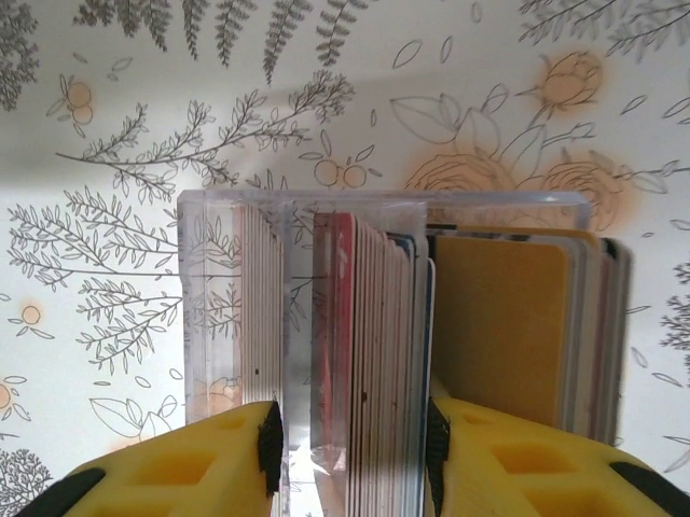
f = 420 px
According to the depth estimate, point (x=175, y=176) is 16.3cm from the camera.
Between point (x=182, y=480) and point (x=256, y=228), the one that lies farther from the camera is point (x=256, y=228).
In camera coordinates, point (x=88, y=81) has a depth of 16.5cm.
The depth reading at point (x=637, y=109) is 13.9cm.
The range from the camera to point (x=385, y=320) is 8.7cm.
